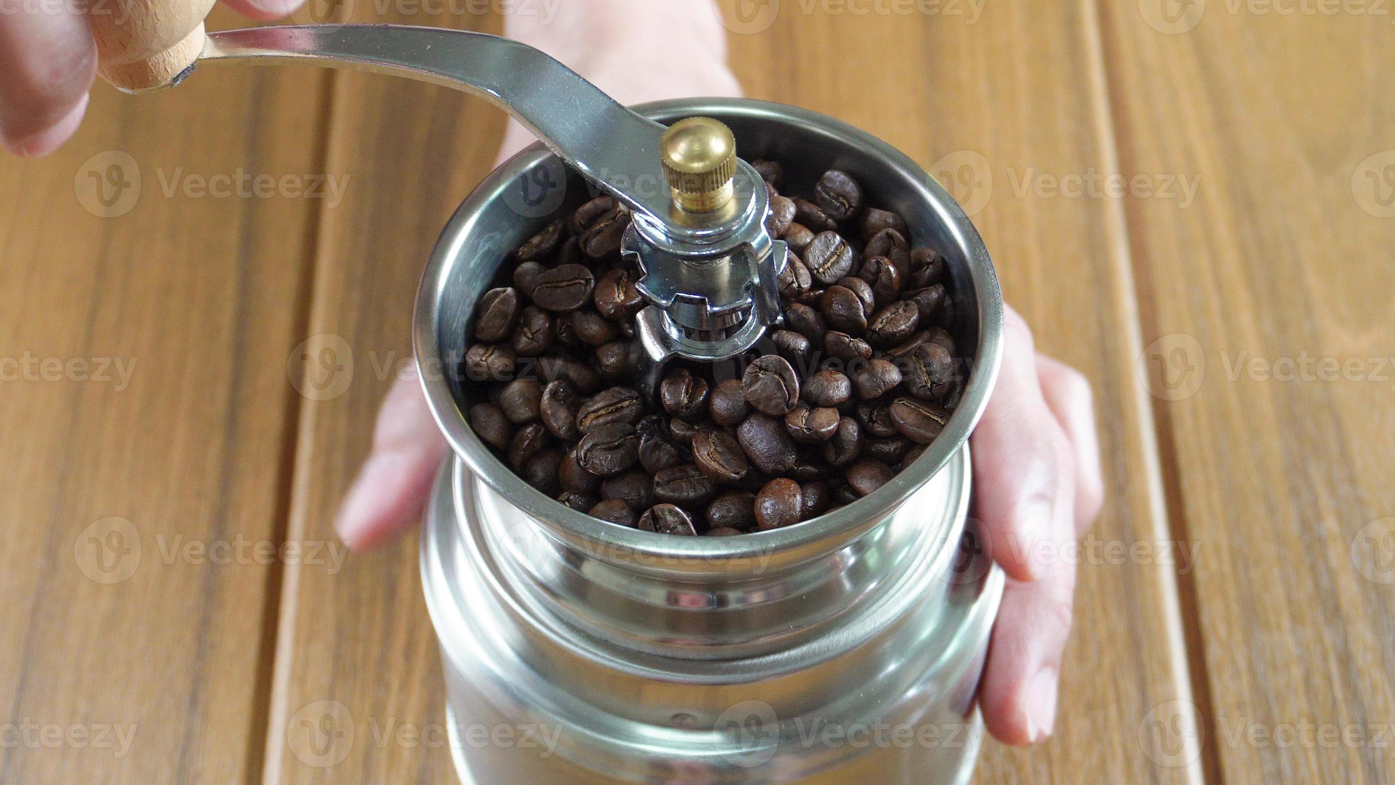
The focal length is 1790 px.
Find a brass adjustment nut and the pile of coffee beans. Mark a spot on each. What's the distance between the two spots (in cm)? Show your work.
Brass adjustment nut: pixel (699, 164), depth ≈ 24.0 cm
Pile of coffee beans: pixel (735, 407), depth ≈ 27.1 cm
Gap in the image plane ≈ 3.3 cm
Depth gap = 27.1 - 24.0 = 3.1 cm
Distance = sqrt(gap in the image plane^2 + depth gap^2) = sqrt(3.3^2 + 3.1^2) = 4.5 cm
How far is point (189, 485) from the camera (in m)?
0.384
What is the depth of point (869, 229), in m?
0.289
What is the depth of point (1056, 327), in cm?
40.2
